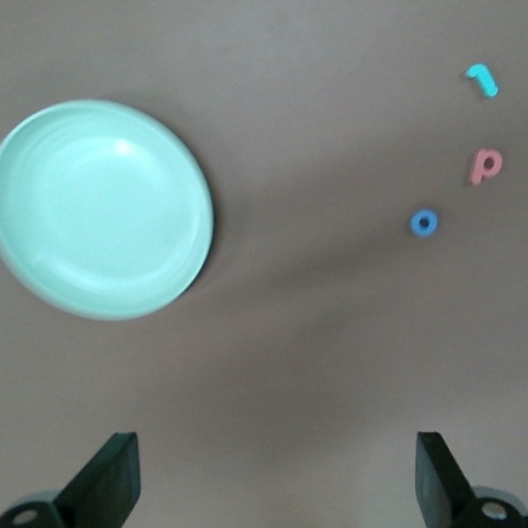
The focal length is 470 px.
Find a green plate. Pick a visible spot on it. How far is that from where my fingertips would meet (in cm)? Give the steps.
Where the fingertips would meet: pixel (278, 442), depth ≈ 16.4 cm
Green plate: pixel (98, 208), depth ≈ 43.8 cm
Ahead = object depth - fingertip depth = 43.8 - 16.4 = 27.4 cm
Right of the fingertips ≈ -18.6 cm
Down from the fingertips ≈ -11.5 cm
Total distance = √(ahead² + right² + down²) = √(27.4² + (-18.6)² + (-11.5)²) = 35.1 cm
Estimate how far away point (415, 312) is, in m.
0.490
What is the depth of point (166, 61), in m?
0.405
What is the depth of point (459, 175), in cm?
44.7
